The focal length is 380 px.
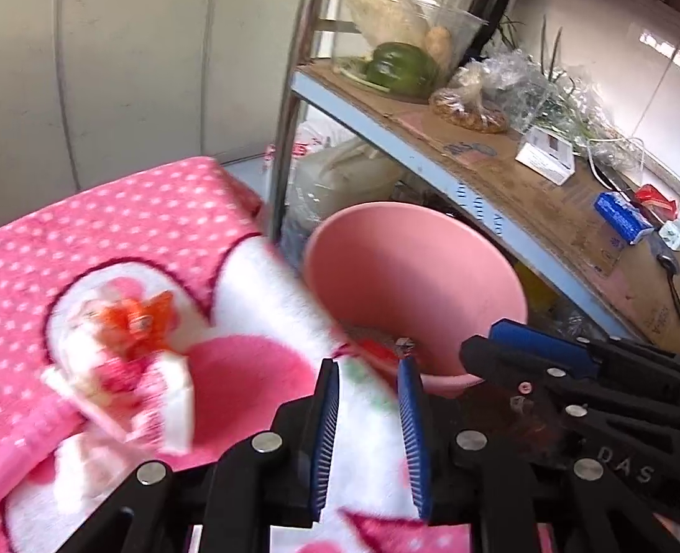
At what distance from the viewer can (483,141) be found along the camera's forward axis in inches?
17.94

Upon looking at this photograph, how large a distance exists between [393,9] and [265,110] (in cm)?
74.7

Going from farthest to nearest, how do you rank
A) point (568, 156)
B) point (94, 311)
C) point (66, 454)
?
1. point (568, 156)
2. point (94, 311)
3. point (66, 454)

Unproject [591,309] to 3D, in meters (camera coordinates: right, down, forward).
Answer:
(0.256, 0.034, 0.332)

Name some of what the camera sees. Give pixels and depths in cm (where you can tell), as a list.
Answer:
- metal shelf [436,150]: 42.5 cm
- pink stick [26,449]
- bin [473,287]: 43.6 cm

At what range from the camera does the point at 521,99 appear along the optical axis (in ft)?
1.647

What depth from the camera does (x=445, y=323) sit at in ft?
1.607

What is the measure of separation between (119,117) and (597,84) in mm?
1089

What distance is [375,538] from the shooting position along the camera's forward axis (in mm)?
166

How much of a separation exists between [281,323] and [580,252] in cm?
29.6

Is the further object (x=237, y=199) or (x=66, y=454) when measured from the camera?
(x=237, y=199)

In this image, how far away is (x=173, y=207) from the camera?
0.303m

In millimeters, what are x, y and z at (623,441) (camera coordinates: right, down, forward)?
(79, 47, 79)

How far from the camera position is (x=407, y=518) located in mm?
174

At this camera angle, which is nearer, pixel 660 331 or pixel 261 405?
pixel 261 405

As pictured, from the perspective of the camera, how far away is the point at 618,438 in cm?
8.0

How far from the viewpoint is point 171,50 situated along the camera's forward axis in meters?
0.782

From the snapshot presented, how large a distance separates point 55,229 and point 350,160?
1.630 ft
